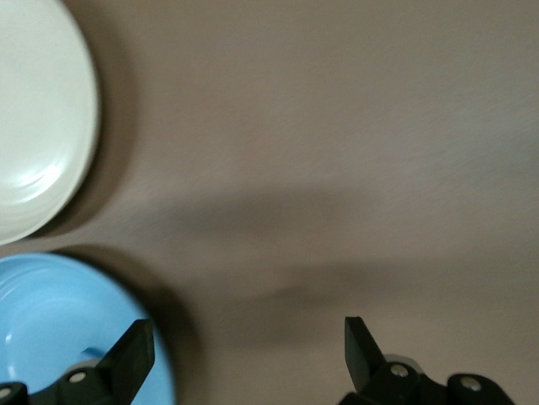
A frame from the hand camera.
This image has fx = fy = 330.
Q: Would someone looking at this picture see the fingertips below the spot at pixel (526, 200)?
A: yes
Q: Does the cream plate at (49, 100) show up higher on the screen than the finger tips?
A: yes
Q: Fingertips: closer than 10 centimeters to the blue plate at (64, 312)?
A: no
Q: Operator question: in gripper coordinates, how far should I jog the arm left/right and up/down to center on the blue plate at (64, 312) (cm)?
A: 14.6 to the left; 3.2 down
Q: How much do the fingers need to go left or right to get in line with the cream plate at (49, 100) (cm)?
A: 15.4 to the left
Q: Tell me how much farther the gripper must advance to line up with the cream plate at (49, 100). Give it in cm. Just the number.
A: 9.3
